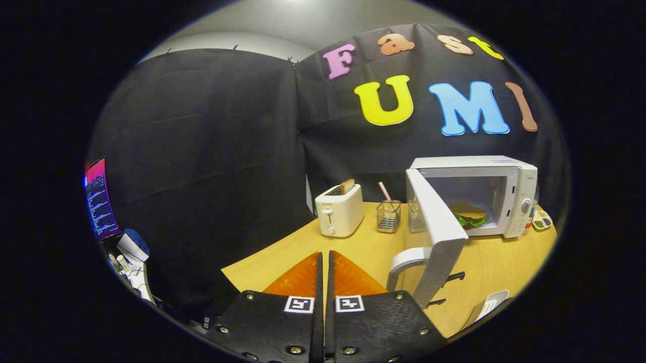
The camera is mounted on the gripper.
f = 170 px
Between point (x=375, y=162) and point (x=321, y=164), the one closer to the camera is point (x=375, y=162).
The distance of point (x=372, y=79) from point (x=391, y=199) is about 29.8 inches.
Measured from the camera, the farther of point (x=240, y=119) and point (x=271, y=228) is point (x=271, y=228).
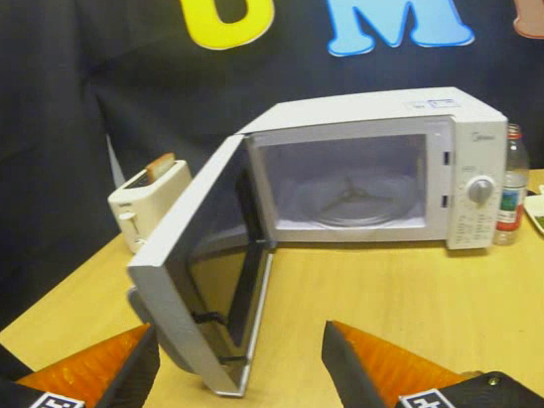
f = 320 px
Between the round wooden table at pixel (x=491, y=319) and the bottle at pixel (x=512, y=186), the one closer to the camera is the round wooden table.
The distance of the swung-open microwave door at pixel (x=194, y=275) from the bottle at pixel (x=512, y=186) is about 18.4 inches.
Measured from the camera, the farther of point (x=223, y=6) and the swung-open microwave door at pixel (x=194, y=275) is point (x=223, y=6).
